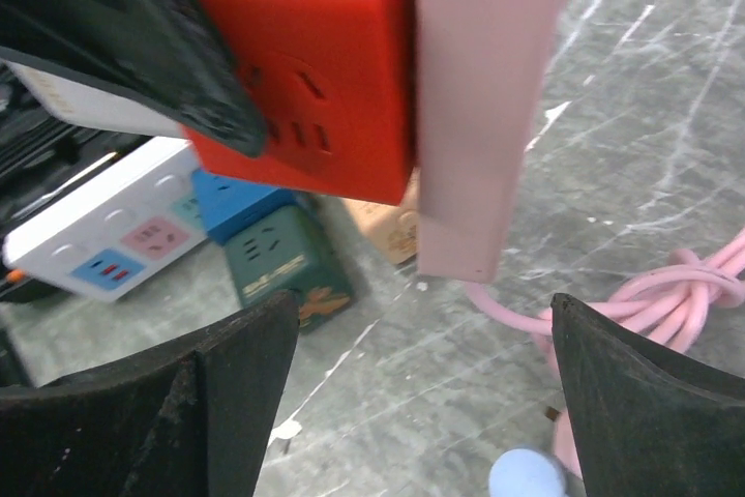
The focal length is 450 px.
Measure the gap from the fingertips to the white power strip at (120, 228). (Unit: cm)
=> 27.7 centimetres
How far apart sideways are the gripper tips and the pink socket block at (156, 237), and in what direction, in cm?
=> left by 20.8 centimetres
gripper pushed 9 centimetres where it points... still short of the pink socket block at (156, 237)?
=> yes
